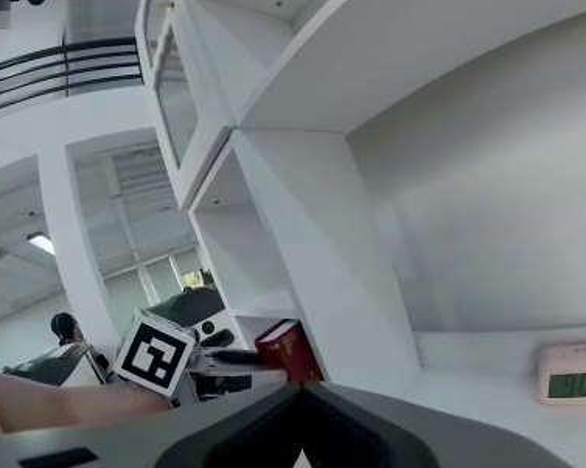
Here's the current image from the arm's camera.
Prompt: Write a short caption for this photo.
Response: Gripper reaching toward white shelves

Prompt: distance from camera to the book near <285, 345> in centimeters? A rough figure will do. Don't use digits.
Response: twenty-seven centimetres

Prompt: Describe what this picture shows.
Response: A tilted wide-angle view from a gripper shows white shelving, someone's arm beside a cube with a black-and-white marker, and a bright room with a railing in the background.

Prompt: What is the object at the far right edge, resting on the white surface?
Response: A small digital clock or display

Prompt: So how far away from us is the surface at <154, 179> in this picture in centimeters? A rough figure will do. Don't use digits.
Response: two hundred sixty-six centimetres

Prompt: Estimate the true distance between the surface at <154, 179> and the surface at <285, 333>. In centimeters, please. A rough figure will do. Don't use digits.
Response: three hundred one centimetres

